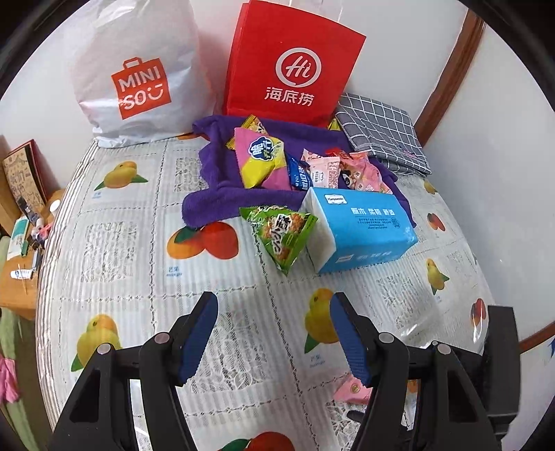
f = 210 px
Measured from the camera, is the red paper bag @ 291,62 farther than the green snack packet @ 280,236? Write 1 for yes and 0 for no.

1

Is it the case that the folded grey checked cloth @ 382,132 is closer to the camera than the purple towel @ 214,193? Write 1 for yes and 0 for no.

0

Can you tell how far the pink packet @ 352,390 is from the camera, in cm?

roughly 17.4 cm

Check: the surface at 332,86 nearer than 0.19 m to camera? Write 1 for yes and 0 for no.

0

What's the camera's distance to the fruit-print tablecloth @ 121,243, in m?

roughly 0.204 m

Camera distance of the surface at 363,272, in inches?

roughly 10.5 in

